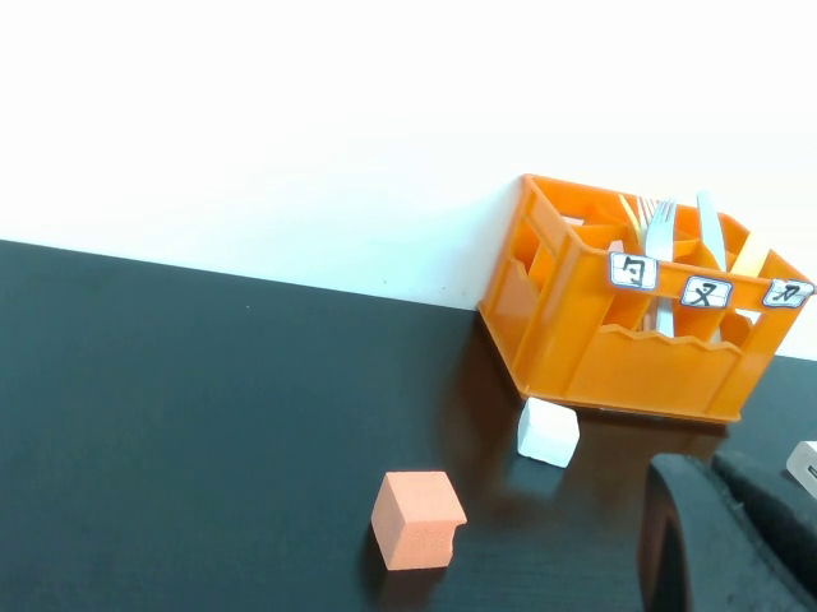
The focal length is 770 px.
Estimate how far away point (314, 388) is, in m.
0.536
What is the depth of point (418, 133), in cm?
60.0
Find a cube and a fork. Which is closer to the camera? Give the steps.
Cube: at (418, 513), depth ~ 40.2 cm
Fork: at (659, 247), depth ~ 57.3 cm
Depths: 40.2 < 57.3
Closer to the camera: cube
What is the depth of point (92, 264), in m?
0.597
